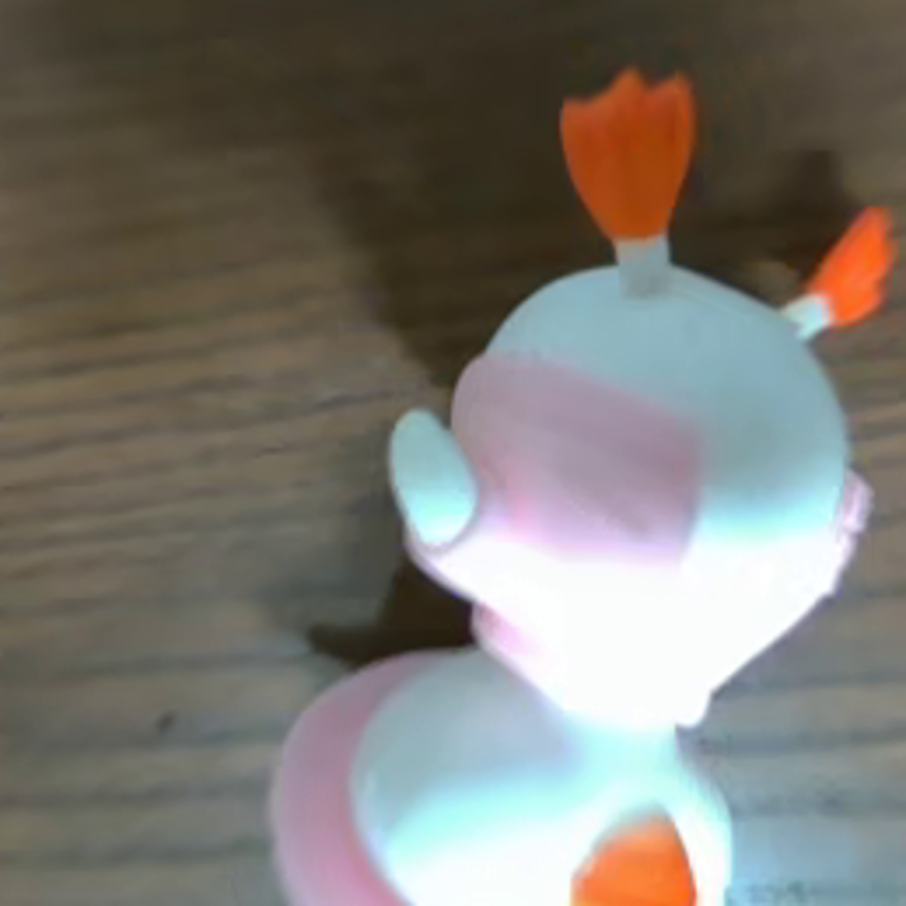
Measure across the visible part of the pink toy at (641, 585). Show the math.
True size ≈ 5.2 cm
Edges: (395, 499), (781, 635)
Size in the image = √((781 - 395)² + (635 - 499)²) = 409 px
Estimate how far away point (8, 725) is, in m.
0.19
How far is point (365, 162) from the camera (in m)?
0.18
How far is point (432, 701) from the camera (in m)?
0.15
